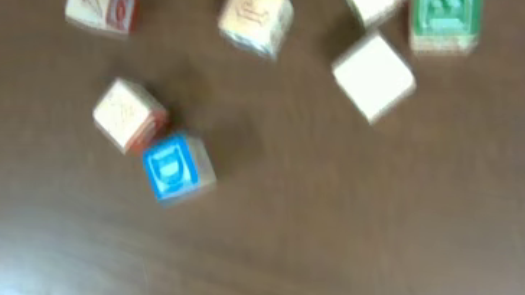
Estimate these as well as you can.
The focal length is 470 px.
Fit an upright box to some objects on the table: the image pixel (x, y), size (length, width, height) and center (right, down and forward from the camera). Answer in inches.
1. blue and white cube: [176, 167]; [1.4, 1.3, 1.2]; [-1.9, 0.5, 11.3] in
2. white cube: [127, 114]; [1.5, 1.4, 1.3]; [-3.2, -0.8, 11.6] in

